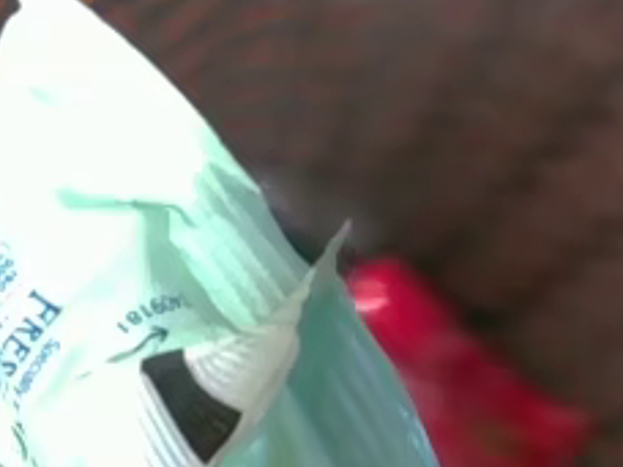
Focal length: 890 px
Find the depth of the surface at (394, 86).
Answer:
about 34 cm
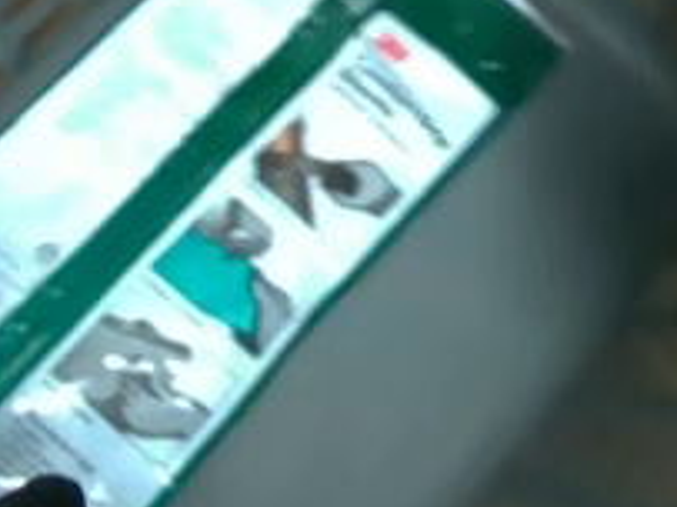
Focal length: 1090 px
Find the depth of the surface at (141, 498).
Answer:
about 39 cm
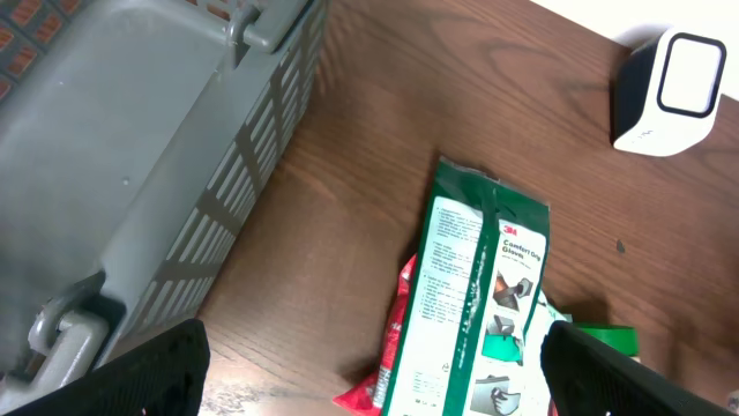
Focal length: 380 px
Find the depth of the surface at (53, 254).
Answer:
about 32 cm
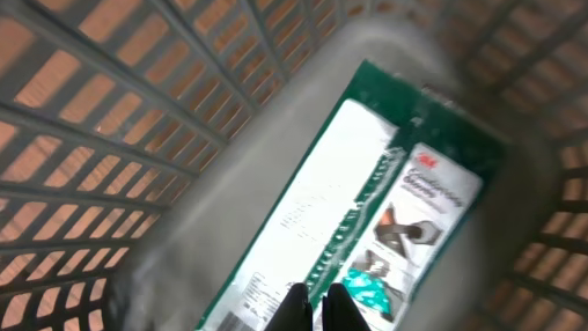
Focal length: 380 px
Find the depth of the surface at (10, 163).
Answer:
about 16 cm
